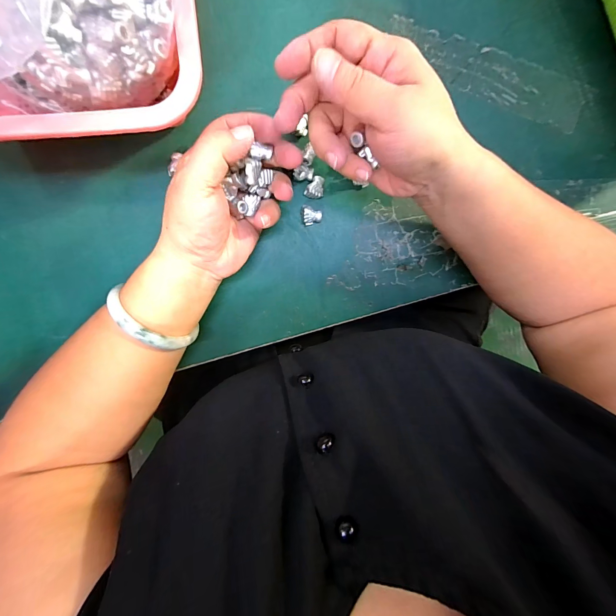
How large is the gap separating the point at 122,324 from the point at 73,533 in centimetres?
12.6

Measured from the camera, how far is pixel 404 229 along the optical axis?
28.6cm

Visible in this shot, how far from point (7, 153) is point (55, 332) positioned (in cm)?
15.1

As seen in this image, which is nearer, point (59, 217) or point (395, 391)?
point (395, 391)

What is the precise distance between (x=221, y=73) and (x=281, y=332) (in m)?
0.227

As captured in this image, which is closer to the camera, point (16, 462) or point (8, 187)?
point (16, 462)

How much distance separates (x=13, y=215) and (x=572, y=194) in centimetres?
50.9

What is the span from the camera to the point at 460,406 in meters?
0.183

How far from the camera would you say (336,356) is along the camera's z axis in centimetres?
22.8

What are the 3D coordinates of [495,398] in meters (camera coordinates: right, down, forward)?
(0.114, 0.055, 0.188)

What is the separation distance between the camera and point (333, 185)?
0.901 ft

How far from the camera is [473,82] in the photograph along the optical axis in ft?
0.897

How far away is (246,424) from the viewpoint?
196mm

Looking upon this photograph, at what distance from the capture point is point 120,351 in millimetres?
216

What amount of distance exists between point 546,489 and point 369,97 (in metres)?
0.221

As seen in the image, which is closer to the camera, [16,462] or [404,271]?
[16,462]

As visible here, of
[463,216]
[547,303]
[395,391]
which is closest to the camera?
[395,391]

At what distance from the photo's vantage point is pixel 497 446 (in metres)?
0.167

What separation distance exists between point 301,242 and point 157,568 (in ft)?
0.775

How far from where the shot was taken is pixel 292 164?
0.733 ft

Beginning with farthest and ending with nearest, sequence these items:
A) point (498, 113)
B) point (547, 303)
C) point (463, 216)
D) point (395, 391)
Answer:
point (498, 113) > point (547, 303) > point (463, 216) > point (395, 391)

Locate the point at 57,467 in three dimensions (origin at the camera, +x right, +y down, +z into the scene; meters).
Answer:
(-0.174, 0.111, 0.214)

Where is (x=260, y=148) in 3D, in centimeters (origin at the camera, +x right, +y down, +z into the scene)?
(-3.3, -11.3, 21.8)
